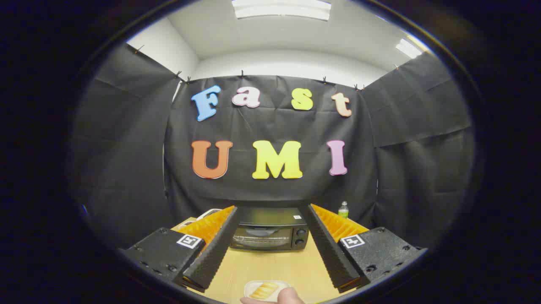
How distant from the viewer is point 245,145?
0.931 metres

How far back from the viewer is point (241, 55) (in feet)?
4.268

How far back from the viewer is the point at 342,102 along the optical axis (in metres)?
1.071

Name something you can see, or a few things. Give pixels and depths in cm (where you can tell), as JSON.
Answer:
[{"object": "table", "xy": [270, 266]}, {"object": "small plate", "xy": [251, 288]}, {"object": "toaster oven", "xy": [269, 232], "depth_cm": 42.4}, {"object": "bottle", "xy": [343, 210], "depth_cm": 60.9}]

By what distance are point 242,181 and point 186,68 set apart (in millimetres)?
1702

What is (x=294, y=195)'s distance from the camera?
0.869 m

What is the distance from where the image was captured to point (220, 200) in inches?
31.71

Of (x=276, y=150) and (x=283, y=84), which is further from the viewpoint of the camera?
(x=283, y=84)

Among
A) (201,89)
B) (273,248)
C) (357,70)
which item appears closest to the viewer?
(273,248)

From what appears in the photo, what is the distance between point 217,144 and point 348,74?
176.4 centimetres

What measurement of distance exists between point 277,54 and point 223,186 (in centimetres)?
184.6

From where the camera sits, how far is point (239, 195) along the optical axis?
2.731 feet

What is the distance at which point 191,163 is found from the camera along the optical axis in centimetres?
84.2

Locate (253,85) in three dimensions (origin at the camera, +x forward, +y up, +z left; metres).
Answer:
(1.040, 0.695, 0.184)

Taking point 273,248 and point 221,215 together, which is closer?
point 221,215

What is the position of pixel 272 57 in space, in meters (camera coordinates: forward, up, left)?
(1.283, 1.404, 0.020)

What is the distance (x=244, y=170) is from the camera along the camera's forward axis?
2.896ft

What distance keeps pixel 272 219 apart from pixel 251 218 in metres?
0.092
